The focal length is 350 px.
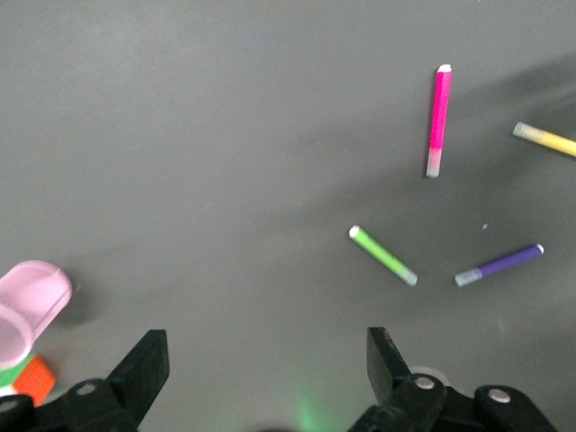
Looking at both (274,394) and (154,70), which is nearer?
(154,70)

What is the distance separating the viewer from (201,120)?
408mm

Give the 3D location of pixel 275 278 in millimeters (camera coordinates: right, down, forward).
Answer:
(-21, 84, 498)

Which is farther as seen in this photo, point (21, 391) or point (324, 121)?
point (21, 391)

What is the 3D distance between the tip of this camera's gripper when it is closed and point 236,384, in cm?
46.3

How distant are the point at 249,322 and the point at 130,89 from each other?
0.351m

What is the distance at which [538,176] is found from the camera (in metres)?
0.466

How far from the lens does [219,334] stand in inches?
20.80

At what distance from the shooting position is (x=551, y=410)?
650mm

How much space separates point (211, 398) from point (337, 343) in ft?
0.760

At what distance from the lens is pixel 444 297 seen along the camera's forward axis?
20.96 inches

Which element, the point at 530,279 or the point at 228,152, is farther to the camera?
the point at 530,279

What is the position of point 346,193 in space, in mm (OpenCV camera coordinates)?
(72, -34, 457)

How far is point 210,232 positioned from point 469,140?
0.355 metres

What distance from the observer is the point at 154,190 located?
0.436 m

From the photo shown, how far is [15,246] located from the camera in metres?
0.450

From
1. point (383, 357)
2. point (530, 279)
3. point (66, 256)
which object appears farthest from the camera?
point (530, 279)

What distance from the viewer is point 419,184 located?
45.9 centimetres

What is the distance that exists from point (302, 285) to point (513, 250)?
31.4cm

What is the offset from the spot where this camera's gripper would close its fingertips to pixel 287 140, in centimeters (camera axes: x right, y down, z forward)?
(0.6, -15.8, 26.1)

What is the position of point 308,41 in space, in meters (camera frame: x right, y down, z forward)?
(0.019, -0.197, 0.385)

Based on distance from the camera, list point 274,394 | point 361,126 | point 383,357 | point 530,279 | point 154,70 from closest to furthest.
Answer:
1. point 383,357
2. point 154,70
3. point 361,126
4. point 530,279
5. point 274,394

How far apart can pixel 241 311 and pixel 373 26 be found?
0.409 meters

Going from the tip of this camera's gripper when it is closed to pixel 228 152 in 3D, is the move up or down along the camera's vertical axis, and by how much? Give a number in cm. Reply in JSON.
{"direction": "up", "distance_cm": 14.4}

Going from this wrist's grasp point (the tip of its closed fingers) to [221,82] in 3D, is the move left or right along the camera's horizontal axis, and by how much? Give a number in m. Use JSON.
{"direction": "left", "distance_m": 0.068}

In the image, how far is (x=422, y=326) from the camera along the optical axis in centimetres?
55.2

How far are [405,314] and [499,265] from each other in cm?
15.3
